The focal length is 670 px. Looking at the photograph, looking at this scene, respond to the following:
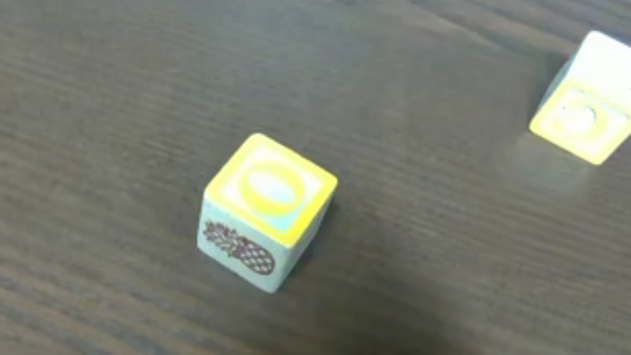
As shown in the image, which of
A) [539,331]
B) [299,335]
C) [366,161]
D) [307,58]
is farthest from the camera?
[307,58]

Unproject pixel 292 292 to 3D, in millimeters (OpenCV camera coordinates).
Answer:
(-8, 36, 209)

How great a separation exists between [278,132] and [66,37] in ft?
0.29

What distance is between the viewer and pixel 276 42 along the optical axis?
0.27m

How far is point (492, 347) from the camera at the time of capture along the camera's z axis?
0.21 m

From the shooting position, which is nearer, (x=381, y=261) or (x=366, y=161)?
(x=381, y=261)

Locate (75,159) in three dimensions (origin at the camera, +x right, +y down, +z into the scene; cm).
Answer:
(-8.2, -0.7, 22.0)

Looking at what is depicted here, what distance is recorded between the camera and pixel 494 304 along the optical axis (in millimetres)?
223

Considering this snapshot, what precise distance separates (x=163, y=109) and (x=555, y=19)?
0.18m

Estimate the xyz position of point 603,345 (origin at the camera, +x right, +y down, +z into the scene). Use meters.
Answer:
(0.091, 0.055, 0.224)

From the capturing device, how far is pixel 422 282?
8.76 inches

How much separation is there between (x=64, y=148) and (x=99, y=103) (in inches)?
0.93

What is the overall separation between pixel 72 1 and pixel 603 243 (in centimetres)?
21.9

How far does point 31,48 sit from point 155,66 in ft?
0.15

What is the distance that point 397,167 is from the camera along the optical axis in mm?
249

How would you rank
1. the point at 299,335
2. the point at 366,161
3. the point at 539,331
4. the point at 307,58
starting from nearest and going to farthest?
the point at 299,335, the point at 539,331, the point at 366,161, the point at 307,58

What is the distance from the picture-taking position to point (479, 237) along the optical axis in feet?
0.78

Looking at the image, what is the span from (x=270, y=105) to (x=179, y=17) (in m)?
0.06

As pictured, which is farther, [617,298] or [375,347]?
[617,298]

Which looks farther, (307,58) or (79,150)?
(307,58)

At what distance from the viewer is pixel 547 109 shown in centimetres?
26.5

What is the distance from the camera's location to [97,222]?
0.681 feet

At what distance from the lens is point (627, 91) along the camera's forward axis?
0.25 meters
